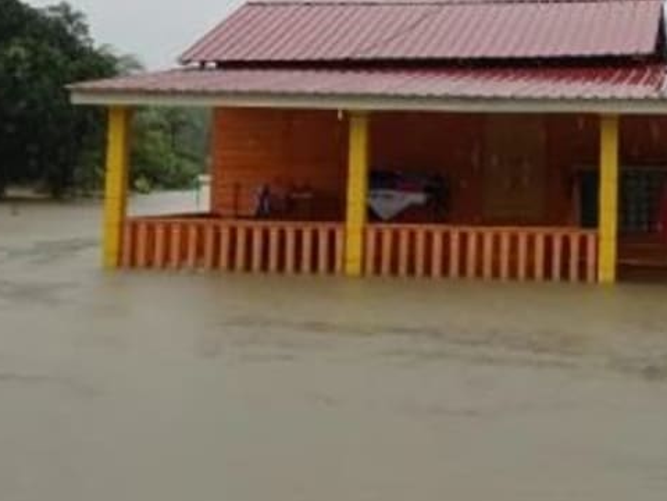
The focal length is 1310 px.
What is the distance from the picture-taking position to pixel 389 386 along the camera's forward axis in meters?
7.88

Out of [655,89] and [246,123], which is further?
[246,123]

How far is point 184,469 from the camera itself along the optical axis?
560cm

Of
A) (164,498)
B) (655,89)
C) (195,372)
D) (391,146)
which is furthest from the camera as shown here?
(391,146)

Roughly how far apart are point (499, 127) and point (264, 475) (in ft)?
38.9

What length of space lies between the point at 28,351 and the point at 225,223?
22.5ft

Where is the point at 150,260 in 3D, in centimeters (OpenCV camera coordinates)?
(-220, 12, 1591)

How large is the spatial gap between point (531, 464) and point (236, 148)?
492 inches

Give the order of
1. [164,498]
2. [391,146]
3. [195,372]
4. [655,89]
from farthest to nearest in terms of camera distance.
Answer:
[391,146]
[655,89]
[195,372]
[164,498]

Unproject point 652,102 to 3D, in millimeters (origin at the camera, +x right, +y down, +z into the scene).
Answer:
(3391, -1574, 13846)

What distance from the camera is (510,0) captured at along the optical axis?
19997 mm

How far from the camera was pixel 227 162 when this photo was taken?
709 inches

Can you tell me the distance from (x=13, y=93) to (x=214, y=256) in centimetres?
2234

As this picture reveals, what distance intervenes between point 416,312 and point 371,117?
5639mm

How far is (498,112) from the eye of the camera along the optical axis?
14575 millimetres

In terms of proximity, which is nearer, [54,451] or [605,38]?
[54,451]

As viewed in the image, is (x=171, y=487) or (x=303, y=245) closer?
(x=171, y=487)

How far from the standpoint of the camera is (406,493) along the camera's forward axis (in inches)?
209

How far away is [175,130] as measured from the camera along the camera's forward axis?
59.8 metres

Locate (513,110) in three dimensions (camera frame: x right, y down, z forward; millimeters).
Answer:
(1991, -1545, 14460)

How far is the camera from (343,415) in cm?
691

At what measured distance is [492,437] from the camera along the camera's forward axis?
6413mm

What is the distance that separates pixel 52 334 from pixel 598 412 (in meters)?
4.57
